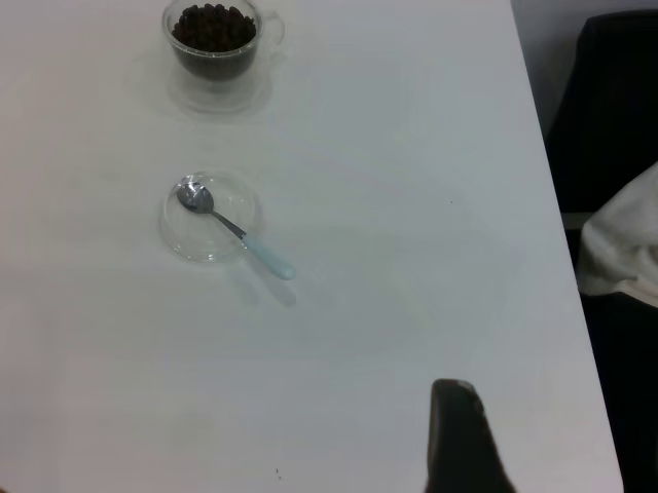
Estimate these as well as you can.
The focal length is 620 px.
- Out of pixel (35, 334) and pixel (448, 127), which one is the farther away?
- pixel (448, 127)
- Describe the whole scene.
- A white tabletop holds a clear cup filled with small dark brown pieces and a clear saucer with a spoon resting on it. To the right, beyond the table's edge, there are dark items and a rumpled whitish cloth. A black finger, likely the gripper's, pokes in at the bottom.
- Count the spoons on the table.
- One spoon.
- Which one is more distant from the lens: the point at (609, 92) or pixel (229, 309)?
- the point at (609, 92)
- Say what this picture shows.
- It shows a white table seen from above, with a clear cup of dark brown pieces and a spoon with a light blue handle on a clear saucer.
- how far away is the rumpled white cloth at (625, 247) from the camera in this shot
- ~735 mm
